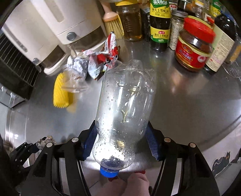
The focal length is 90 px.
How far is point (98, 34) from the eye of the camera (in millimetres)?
233

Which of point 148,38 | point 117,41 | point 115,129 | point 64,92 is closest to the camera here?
point 115,129

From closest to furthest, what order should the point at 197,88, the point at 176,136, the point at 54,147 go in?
the point at 54,147 < the point at 176,136 < the point at 197,88

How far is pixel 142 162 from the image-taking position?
126 millimetres

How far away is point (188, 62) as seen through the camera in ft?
0.471

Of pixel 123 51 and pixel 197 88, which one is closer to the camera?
pixel 197 88

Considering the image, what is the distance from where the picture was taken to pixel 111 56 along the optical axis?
0.188 meters

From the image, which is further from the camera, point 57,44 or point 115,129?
point 57,44

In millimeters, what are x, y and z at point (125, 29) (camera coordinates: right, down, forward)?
(14, -197, 210)

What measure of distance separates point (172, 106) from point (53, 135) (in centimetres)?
28.4

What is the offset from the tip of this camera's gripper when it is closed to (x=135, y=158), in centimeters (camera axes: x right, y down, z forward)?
(2.5, 6.3, 0.2)

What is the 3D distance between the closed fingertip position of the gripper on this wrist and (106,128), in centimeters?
3.7

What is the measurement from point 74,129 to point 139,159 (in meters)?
0.143

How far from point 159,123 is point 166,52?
0.188 meters

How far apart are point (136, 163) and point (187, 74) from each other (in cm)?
21.4

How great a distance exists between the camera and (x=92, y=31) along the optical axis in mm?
204

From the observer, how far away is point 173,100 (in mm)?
156

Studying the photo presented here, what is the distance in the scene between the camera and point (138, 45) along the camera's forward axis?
0.238 m

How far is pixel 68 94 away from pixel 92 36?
7.08 inches

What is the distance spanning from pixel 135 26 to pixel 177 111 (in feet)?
0.779

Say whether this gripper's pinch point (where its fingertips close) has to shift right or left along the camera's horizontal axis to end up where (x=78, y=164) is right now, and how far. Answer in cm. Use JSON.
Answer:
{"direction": "left", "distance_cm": 3.1}

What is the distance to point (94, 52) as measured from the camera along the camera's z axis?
16.7 centimetres

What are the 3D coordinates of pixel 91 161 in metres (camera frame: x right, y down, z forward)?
(-0.055, 0.120, 0.142)

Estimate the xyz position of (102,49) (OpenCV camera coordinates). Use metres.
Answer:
(-0.046, -0.124, 0.209)

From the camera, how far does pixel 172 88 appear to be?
0.166m

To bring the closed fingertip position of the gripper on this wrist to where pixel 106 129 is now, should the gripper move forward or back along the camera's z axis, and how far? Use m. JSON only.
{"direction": "back", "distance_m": 0.033}
